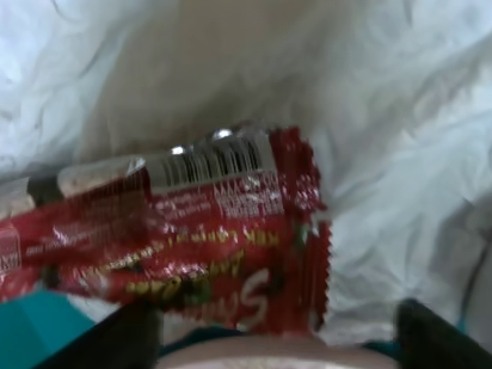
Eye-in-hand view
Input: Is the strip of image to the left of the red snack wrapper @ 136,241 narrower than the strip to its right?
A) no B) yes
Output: B) yes
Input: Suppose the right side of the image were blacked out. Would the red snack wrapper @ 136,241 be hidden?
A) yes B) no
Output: B) no
